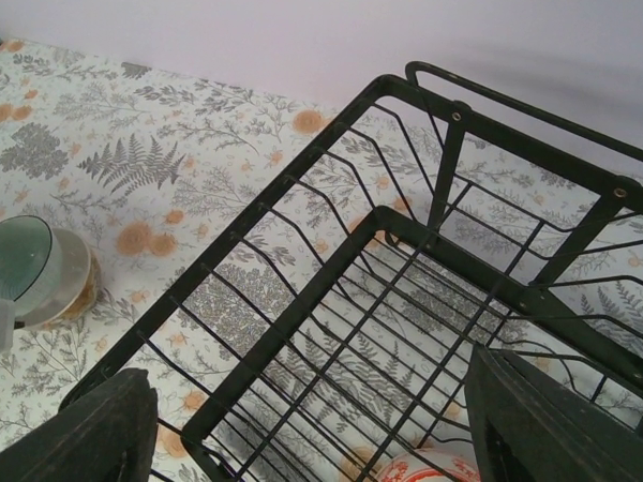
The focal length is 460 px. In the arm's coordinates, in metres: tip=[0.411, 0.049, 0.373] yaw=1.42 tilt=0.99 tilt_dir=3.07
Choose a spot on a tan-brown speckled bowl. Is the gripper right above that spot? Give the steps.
Tan-brown speckled bowl: pixel (72, 281)
Going straight down, the gripper lands at: (362, 478)
Gap right in the picture ~ -0.272 m
Gap up in the picture ~ 0.166 m
Picture right, in the arm's axes = (cos(yaw), sin(yaw)) = (cos(1.42), sin(1.42)) = (0.150, 0.989)
Picture up, in the arm's axes = (-sin(yaw), cos(yaw)) = (-0.989, 0.150)
Move = gap right * picture right + gap up * picture up = -0.272 * (0.150, 0.989) + 0.166 * (-0.989, 0.150) = (-0.205, -0.244) m
New position = tip + move = (0.411, 0.049) + (-0.205, -0.244) = (0.206, -0.195) m
Length of the move = sqrt((-0.205)**2 + (-0.244)**2) = 0.319 m
Lined up (within 0.02 m)? 0.319 >= 0.02, so no
